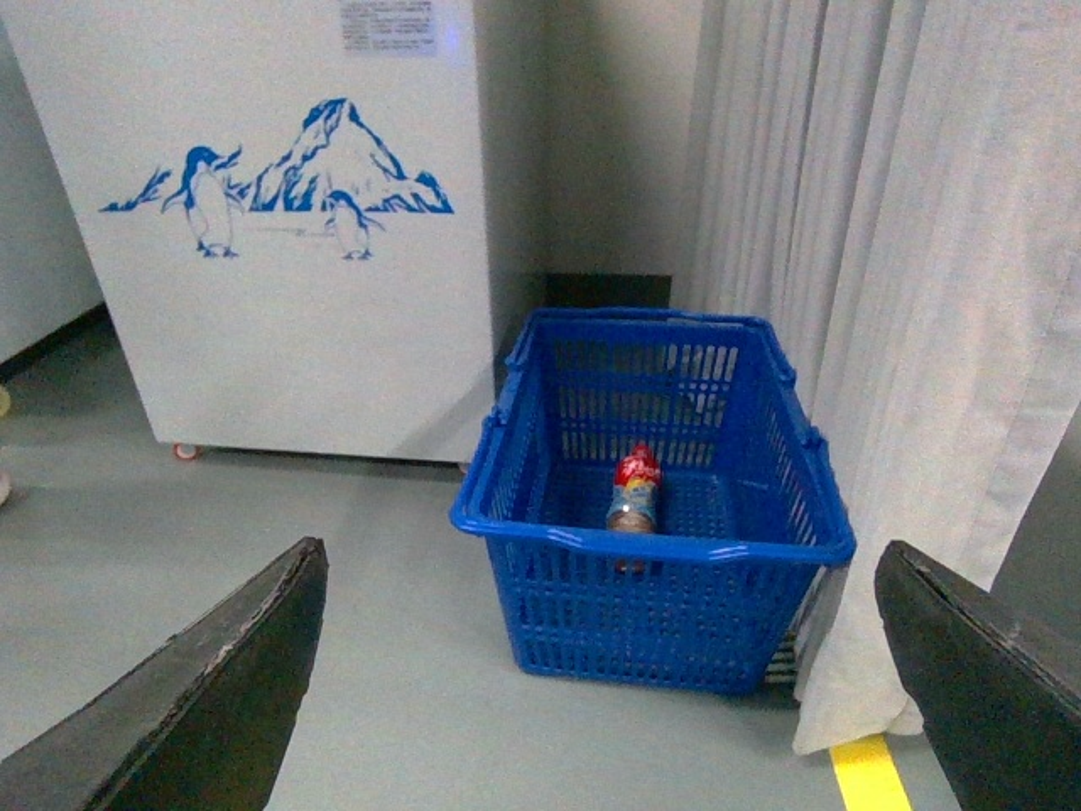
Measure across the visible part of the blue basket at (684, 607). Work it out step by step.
True span ~ 32.3 cm
Edge pixels: (467, 477), (845, 517)
Span in pixels = sqrt((845 - 467)**2 + (517 - 477)**2) = 380 px
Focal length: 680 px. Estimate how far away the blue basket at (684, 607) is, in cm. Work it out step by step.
Depth = focal length * true span / span in pixels = 680 * 32.3 / 380 = 57.8 cm
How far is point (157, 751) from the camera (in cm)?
6.4
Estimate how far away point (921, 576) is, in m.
0.09
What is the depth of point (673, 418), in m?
0.91
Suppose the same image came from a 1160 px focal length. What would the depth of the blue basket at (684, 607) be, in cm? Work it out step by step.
Depth = focal length * true span / span in pixels = 1160 * 32.3 / 380 = 98.6 cm
